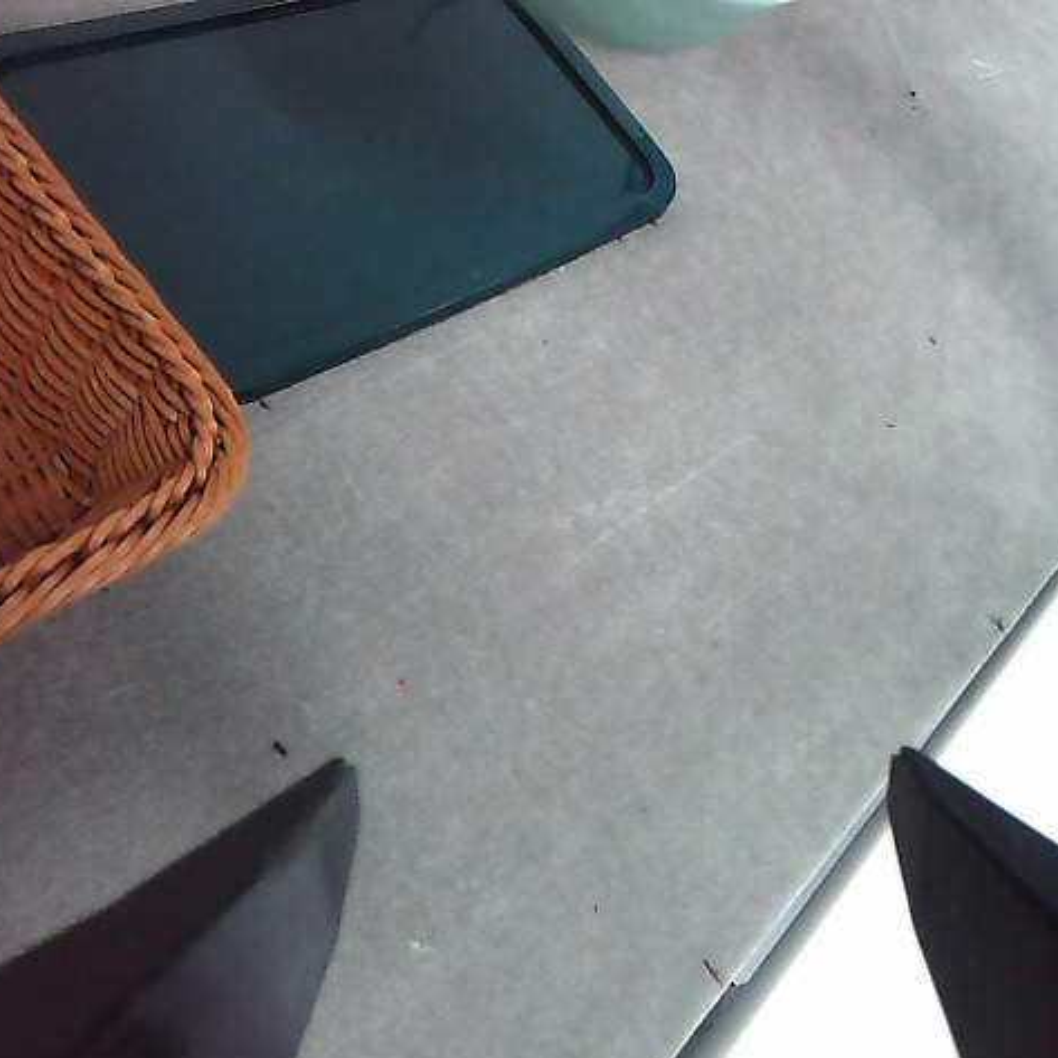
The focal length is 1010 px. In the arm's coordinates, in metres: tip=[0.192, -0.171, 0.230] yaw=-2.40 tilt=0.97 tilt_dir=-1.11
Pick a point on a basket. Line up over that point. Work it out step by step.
Basket: pixel (70, 437)
Going straight down, the gripper lands at: (356, 1007)
Offset right in the image ≈ -0.111 m
Offset up in the image ≈ 0.149 m
Image right, in the arm's axes = (cos(yaw), sin(yaw)) = (cos(-2.40), sin(-2.40)) = (-0.737, -0.675)
Image up, in the arm's axes = (-sin(yaw), cos(yaw)) = (0.675, -0.737)
Move = offset right * image right + offset up * image up = -0.111 * (-0.737, -0.675) + 0.149 * (0.675, -0.737) = (0.182, -0.035) m
New position = tip + move = (0.192, -0.171) + (0.182, -0.035) = (0.374, -0.206) m
Length of the move = sqrt(0.182^2 + (-0.035)^2) = 0.185 m
Lined up already (within 0.02 m)? 0.185 >= 0.02, so no
